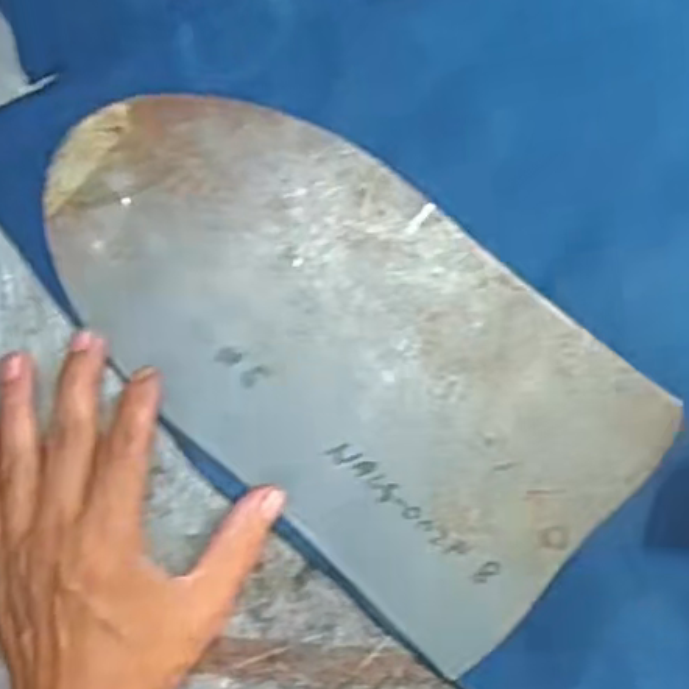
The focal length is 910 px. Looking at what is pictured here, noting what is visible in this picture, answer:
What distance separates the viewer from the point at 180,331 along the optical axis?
401 millimetres

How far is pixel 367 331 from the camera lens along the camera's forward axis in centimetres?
40.1

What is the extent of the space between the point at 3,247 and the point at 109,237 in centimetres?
4.6

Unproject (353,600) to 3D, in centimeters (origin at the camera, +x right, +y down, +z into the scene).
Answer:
(0.4, 11.5, 39.9)

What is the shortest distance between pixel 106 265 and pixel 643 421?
0.24m

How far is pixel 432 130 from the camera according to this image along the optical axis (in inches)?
16.04

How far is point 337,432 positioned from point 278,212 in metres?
0.10

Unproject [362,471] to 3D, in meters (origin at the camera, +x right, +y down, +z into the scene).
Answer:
(0.008, 0.056, 0.398)

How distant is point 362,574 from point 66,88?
0.25 m

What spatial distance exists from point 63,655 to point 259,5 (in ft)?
0.93

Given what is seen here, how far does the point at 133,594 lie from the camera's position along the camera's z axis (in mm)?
357

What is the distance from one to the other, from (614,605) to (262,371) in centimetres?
18.7

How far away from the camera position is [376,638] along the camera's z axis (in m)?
0.40

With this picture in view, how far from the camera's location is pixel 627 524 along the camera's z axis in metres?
0.39

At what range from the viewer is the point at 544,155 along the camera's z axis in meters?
0.41

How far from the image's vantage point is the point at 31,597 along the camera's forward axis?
1.176 feet

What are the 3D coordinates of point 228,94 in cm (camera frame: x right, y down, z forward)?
(-4.9, -10.7, 40.6)

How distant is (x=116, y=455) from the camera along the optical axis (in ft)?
1.20
